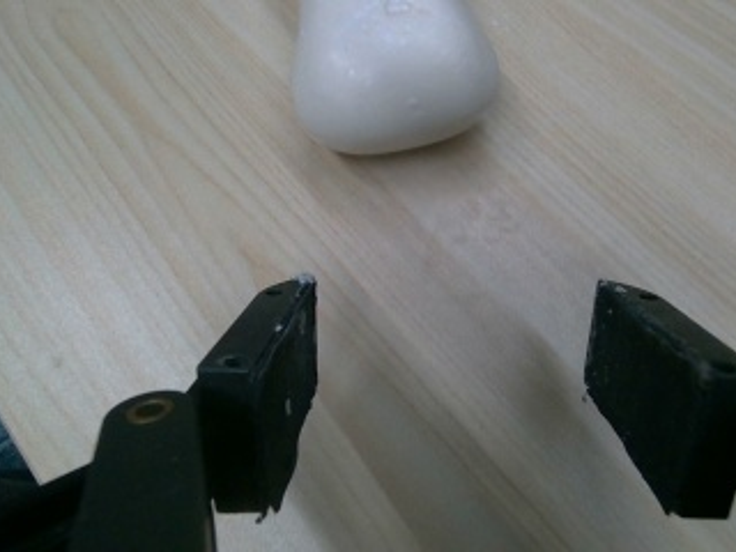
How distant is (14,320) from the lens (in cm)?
13.3

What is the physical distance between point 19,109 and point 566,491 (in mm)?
180

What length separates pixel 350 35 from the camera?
11.5 centimetres

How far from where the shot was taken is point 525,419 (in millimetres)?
116

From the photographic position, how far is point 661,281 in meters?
0.124

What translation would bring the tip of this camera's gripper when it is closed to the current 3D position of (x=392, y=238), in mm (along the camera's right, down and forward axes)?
(-10, -16, 20)

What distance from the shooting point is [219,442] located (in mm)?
68

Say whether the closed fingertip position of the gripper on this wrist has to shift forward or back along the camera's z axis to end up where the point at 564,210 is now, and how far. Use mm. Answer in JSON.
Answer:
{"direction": "forward", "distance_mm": 19}

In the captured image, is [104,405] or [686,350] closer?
[686,350]

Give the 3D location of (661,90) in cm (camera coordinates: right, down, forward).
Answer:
(8.6, -5.4, 14.0)

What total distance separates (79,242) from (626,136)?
0.500 feet

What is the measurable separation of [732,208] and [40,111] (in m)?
0.197

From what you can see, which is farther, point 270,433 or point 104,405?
point 104,405

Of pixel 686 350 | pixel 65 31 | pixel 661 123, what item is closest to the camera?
pixel 686 350

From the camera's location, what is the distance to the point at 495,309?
4.89 inches

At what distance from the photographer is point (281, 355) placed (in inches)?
2.96

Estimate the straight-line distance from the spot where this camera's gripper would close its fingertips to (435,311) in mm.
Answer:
14

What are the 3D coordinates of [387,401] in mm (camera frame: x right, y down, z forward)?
(5, 30, 120)

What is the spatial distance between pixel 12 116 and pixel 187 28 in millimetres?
56

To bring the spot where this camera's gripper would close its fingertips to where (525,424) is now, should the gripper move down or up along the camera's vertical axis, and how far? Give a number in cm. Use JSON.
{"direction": "down", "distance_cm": 2.9}

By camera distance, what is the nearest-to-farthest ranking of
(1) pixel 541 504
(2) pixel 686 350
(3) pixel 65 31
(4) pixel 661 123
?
(2) pixel 686 350
(1) pixel 541 504
(4) pixel 661 123
(3) pixel 65 31

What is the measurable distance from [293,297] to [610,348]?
2.19 inches

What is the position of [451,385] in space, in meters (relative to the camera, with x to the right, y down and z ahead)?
(0.020, 0.026, 0.120)

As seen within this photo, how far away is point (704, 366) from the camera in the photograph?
0.062 meters

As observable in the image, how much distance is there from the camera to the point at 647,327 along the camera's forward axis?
7.4cm

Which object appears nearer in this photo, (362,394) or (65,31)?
(362,394)

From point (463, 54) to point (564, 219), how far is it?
50mm
